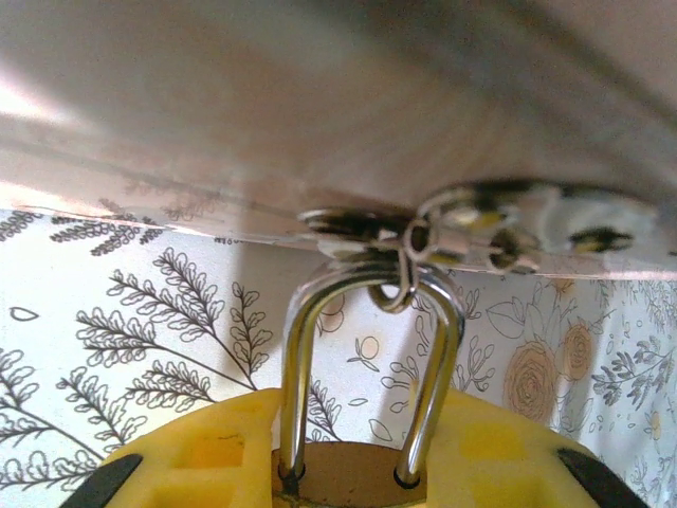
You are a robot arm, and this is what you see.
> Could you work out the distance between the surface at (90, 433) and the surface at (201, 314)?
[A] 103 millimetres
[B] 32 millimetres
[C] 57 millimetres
B
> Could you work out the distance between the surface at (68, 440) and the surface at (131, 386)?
14 millimetres.
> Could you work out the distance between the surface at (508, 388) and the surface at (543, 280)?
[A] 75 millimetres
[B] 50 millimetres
B
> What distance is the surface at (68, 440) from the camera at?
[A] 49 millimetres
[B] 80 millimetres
B
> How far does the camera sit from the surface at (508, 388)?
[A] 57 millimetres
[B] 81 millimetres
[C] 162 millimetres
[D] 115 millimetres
C
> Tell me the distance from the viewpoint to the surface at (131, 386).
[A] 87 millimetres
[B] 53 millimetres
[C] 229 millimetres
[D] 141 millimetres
A
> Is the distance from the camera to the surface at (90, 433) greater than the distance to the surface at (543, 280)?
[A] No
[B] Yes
A
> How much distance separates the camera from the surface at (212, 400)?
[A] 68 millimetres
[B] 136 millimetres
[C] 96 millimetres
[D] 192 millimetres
C
